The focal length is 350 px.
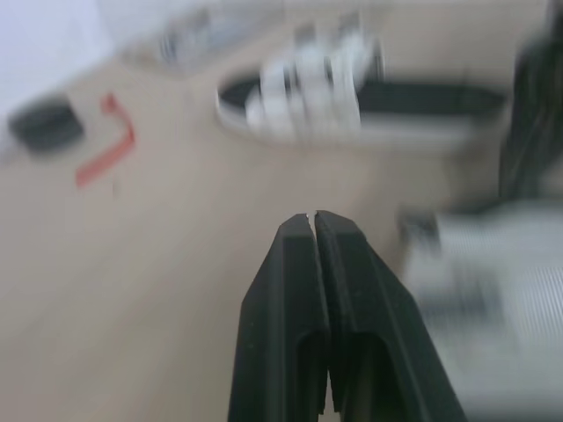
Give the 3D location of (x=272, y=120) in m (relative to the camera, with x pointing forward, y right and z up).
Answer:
(0.270, -0.010, 0.069)

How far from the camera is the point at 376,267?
0.218 ft

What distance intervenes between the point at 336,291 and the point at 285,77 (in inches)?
8.68

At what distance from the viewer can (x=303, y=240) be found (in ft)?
0.24

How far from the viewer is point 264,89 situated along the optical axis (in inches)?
10.34

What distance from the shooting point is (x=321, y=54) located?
0.25 m

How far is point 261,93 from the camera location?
26.7cm

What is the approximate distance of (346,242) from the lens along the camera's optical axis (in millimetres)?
72

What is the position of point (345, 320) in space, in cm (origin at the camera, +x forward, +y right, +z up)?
(5.8, 1.0, -1.9)

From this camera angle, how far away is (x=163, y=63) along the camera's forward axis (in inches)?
17.46

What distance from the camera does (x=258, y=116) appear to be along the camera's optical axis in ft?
0.90

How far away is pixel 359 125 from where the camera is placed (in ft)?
0.84

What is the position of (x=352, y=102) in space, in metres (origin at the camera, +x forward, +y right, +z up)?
(0.250, 0.049, 0.077)
